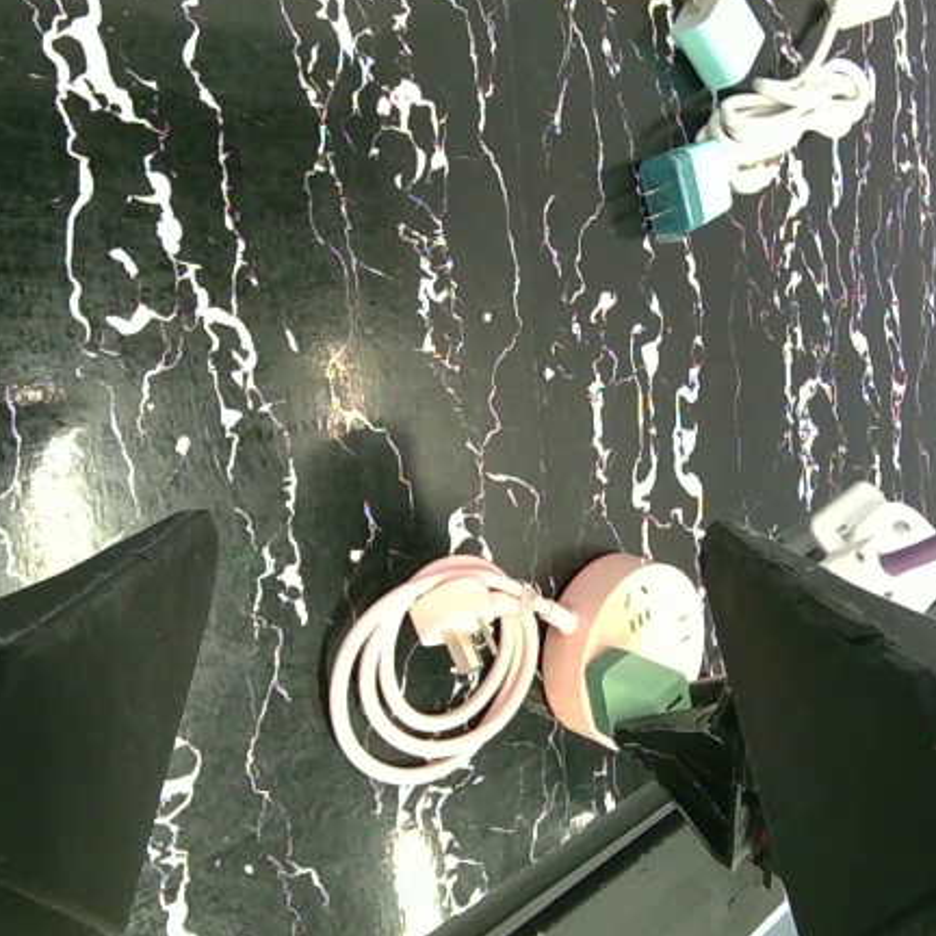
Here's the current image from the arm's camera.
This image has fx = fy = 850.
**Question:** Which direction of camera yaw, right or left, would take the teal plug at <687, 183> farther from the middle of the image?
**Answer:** left

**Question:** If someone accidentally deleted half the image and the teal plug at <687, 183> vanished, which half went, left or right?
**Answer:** right

